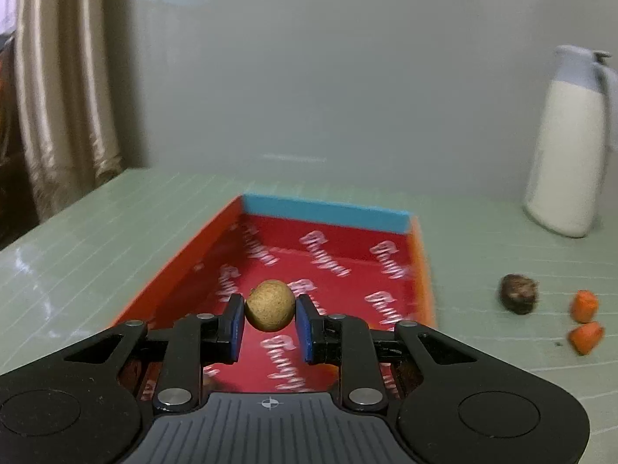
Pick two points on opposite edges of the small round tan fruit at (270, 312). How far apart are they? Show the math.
Real span ≈ 2.3 cm
Endpoints: (270, 279), (270, 332)
Span in pixels = 332 − 279 = 53 px
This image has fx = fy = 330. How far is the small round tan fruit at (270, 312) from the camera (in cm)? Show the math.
Depth = focal length × real span / span in pixels = 330 × 2.3 / 53 = 14.3 cm
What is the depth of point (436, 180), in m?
0.486
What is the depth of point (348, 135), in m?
0.509
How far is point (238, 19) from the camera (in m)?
0.478
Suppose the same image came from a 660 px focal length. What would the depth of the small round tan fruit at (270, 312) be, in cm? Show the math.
Depth = focal length × real span / span in pixels = 660 × 2.3 / 53 = 28.6 cm
